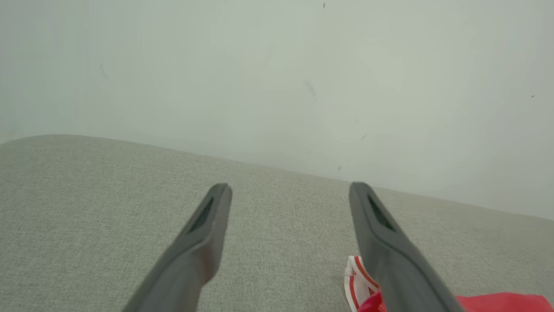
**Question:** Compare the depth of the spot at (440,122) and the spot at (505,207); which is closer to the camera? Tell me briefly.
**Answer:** Going with the spot at (440,122).

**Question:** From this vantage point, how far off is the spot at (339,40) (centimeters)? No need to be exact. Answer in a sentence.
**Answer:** It's 62 cm away.

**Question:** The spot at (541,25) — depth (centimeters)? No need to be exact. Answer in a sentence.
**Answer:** The spot at (541,25) sits about 63 cm away.

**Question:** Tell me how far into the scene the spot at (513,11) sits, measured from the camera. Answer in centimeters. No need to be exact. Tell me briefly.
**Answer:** Maybe 62 cm.

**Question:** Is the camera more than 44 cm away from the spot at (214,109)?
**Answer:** Yep.

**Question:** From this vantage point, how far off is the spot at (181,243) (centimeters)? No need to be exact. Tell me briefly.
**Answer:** 8 cm.

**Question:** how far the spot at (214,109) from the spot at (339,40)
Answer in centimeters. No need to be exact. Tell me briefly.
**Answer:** roughly 31 cm

